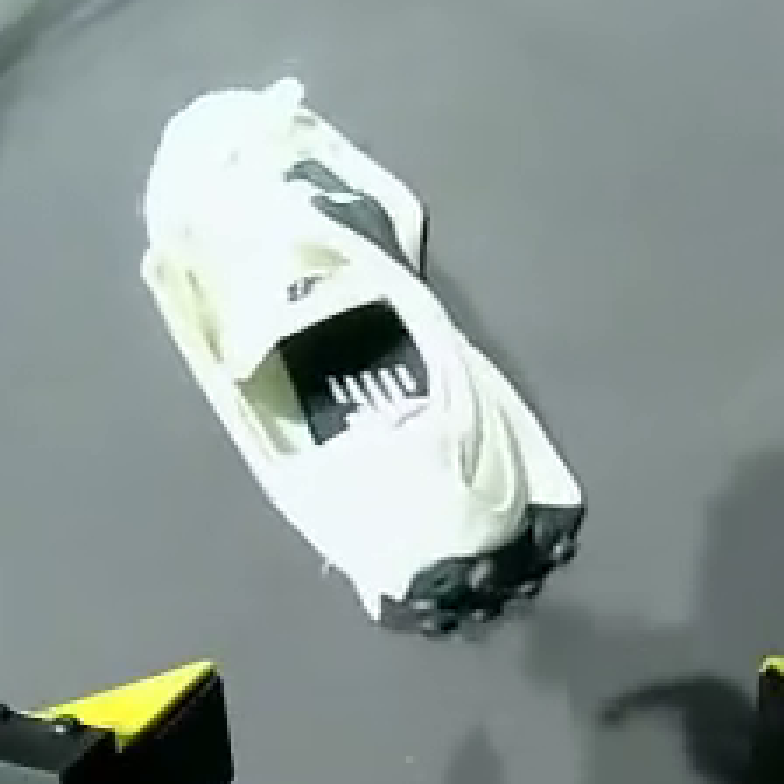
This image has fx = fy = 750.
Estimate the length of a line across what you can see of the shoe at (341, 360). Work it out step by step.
Actual size ≈ 7.9 cm
Opposite edges: (229, 425), (439, 305)
Size in pixels = √((439 − 229)² + (425 − 305)²) = 242 px
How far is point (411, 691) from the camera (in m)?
0.27
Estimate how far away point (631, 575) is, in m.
0.26
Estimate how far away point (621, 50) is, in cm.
34.2
